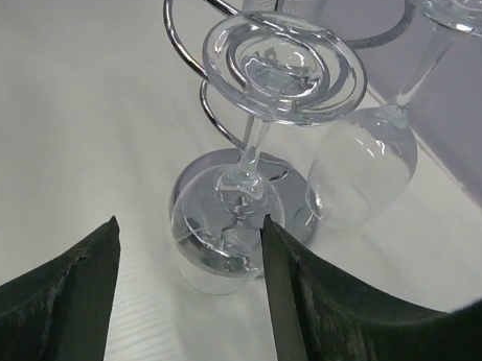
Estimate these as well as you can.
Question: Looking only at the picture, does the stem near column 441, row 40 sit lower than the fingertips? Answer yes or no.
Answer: No.

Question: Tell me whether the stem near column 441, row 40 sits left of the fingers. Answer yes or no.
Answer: No

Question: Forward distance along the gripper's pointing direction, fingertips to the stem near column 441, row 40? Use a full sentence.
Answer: The gripper's remaining advance to be level with the stem near column 441, row 40 is 13.5 cm.

